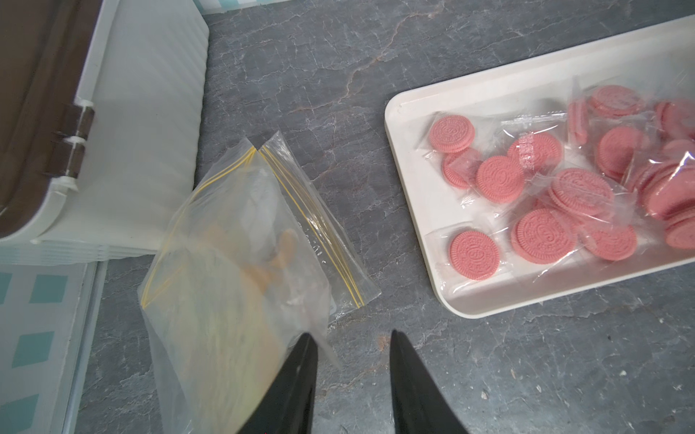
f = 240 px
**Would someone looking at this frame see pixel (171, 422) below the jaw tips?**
Yes.

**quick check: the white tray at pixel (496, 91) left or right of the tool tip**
That's right.

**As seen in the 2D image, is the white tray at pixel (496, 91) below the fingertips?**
No.

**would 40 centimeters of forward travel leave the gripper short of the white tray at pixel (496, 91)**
no

